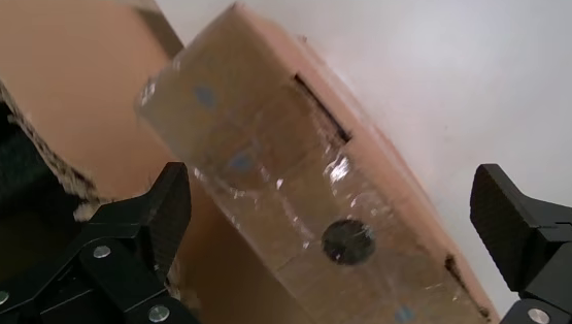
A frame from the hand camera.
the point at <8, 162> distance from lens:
378 mm.
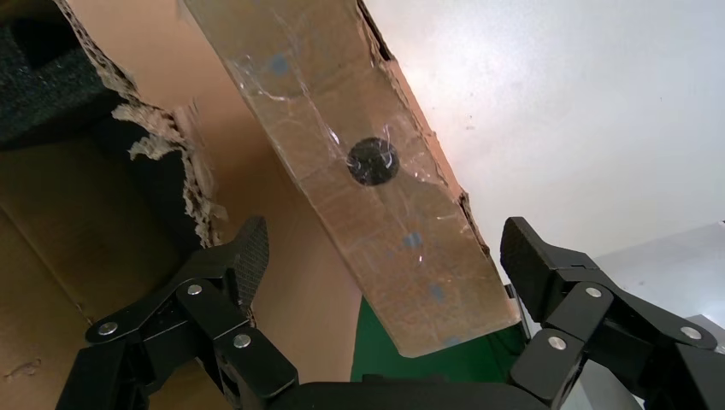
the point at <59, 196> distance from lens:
415 mm.
